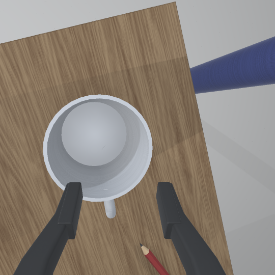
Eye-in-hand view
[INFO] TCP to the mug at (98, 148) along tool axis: 10.9cm
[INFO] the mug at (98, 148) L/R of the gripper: Left
